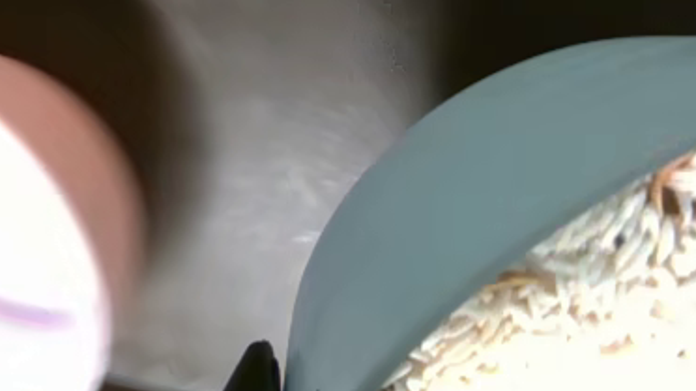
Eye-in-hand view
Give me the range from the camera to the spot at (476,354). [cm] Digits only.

10.8

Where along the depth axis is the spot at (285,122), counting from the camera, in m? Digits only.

0.162

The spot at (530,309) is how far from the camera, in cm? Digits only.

10.7

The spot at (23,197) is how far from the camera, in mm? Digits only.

180

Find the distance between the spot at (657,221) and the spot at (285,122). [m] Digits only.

0.091

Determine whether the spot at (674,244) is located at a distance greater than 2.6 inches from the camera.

yes

